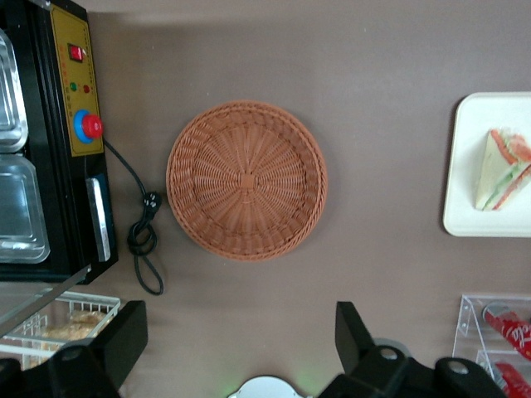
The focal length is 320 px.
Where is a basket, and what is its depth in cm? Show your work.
Position in the image: (246, 173)
Endpoints: (166, 180), (326, 180)
Span in the image = 326 − 166 = 160 px
Physical span ≈ 29.0 cm
Depth = focal length × physical span / span in the image = 320 × 29.0 / 160 = 58.0 cm
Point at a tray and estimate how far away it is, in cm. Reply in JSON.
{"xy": [484, 111], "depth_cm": 57.5}
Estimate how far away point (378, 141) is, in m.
0.601
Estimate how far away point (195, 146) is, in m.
0.598
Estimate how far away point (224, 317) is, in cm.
70.9
